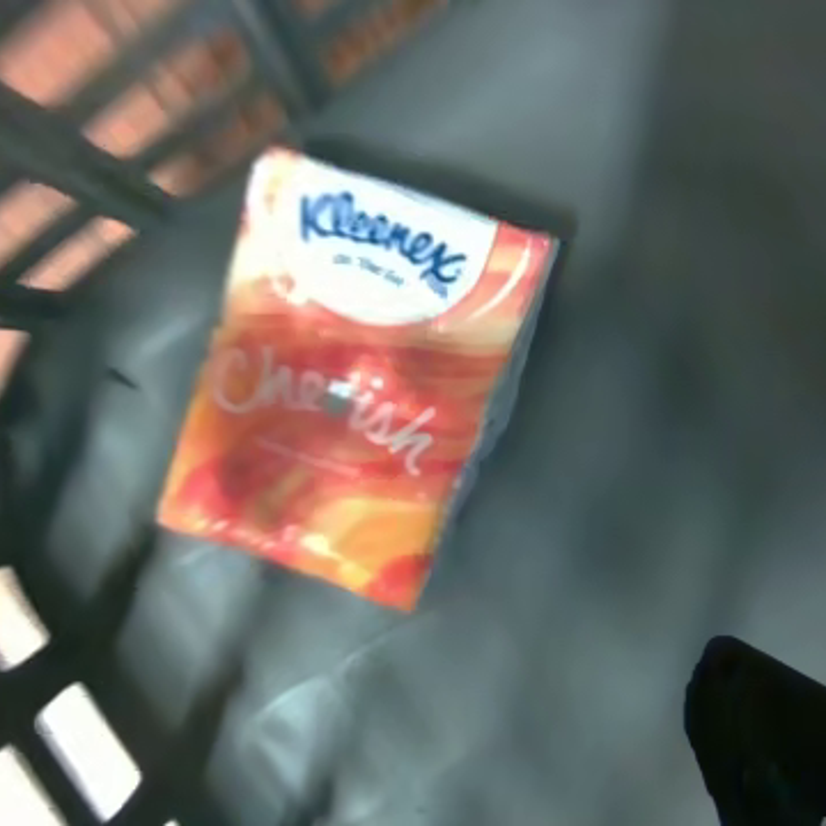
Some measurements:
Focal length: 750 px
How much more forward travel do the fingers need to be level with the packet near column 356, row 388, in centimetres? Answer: Approx. 5.3 centimetres.
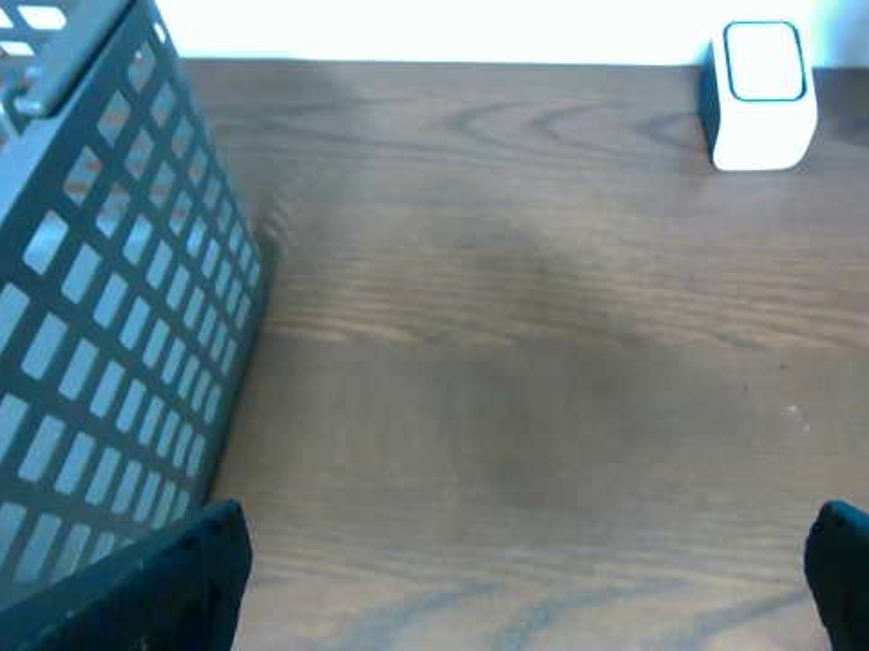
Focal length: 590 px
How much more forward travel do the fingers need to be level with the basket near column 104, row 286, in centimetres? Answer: Approx. 18.1 centimetres.
